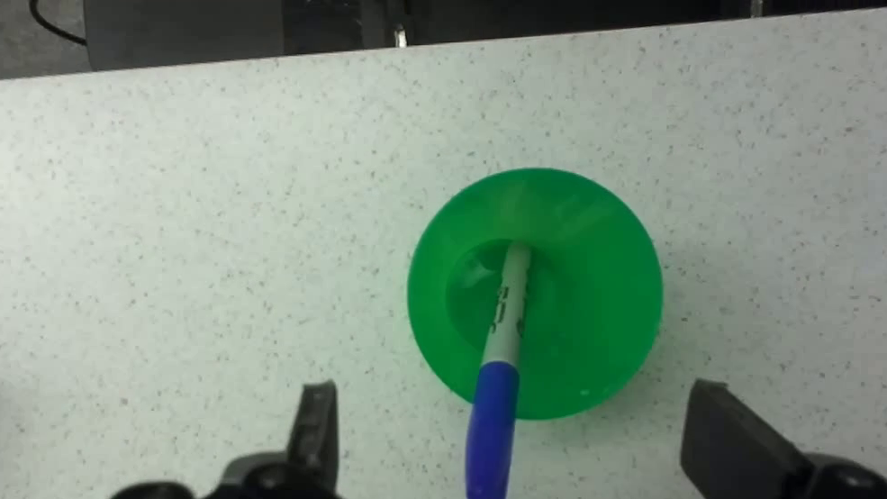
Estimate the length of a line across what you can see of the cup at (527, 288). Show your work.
Physical size: about 7.9 cm
Endpoints: (415, 251), (658, 333)
Size in the image = sqrt((658 - 415)^2 + (333 - 251)^2) = 256 px
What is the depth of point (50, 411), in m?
0.30
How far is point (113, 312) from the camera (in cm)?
29.3
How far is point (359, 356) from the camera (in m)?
0.29
